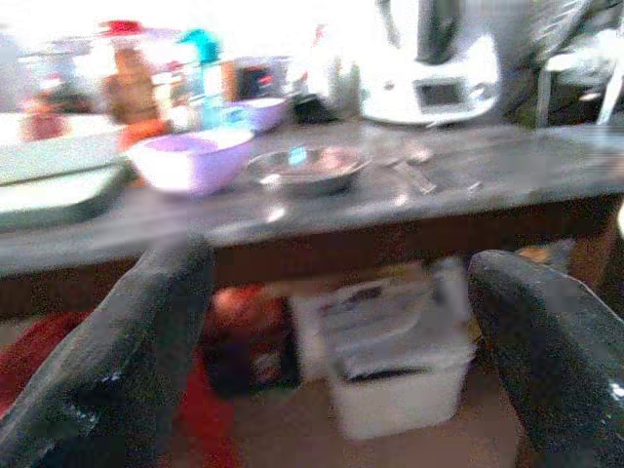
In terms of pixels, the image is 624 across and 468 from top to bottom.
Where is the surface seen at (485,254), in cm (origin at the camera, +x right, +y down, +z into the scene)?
(4.1, 0.5, 9.7)

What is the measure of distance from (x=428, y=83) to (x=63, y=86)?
30.08 inches

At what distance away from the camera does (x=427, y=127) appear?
0.841 m

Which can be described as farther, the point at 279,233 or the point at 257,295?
the point at 257,295

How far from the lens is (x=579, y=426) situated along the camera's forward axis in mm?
63

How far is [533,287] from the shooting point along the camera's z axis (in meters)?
0.078

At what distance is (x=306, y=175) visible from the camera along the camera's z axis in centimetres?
55.0

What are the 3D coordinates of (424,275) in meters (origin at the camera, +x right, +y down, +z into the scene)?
(0.303, 0.121, 1.118)

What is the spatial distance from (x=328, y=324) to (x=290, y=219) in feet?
1.942

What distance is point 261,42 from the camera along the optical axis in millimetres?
993

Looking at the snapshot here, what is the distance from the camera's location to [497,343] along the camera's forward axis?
88mm

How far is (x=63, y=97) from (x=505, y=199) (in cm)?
85.9

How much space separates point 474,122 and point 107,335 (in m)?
0.927

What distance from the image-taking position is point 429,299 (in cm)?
103.4

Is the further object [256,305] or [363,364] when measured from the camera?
[256,305]

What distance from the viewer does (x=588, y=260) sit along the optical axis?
58.7 centimetres

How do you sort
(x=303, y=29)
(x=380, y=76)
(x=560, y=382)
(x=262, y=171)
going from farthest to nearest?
1. (x=303, y=29)
2. (x=380, y=76)
3. (x=262, y=171)
4. (x=560, y=382)

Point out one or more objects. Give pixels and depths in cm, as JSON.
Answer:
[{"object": "white box", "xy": [400, 375], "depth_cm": 90.2}]
